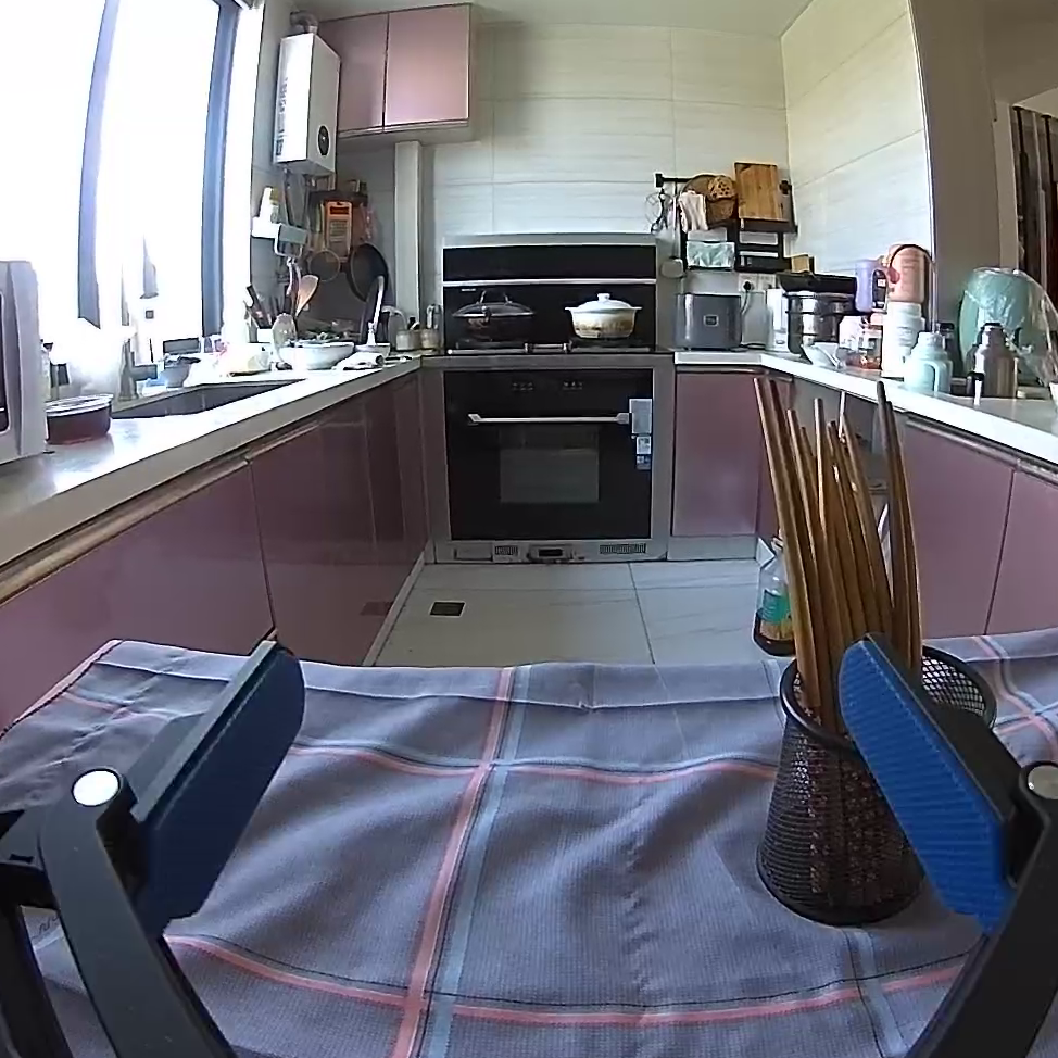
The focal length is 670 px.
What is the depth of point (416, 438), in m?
2.360
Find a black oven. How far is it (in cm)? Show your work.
Position in the image: (550, 460)
Edges: (447, 465), (652, 461)
Span in the image = √((652 − 447)² + (465 − 461)²) = 205 px
Actual span ≈ 75.7 cm
Distance = focal length × actual span ÷ span in the image = 670 × 75.7 ÷ 205 = 247.4 cm
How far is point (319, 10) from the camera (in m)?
2.226
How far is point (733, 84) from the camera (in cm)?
267.8
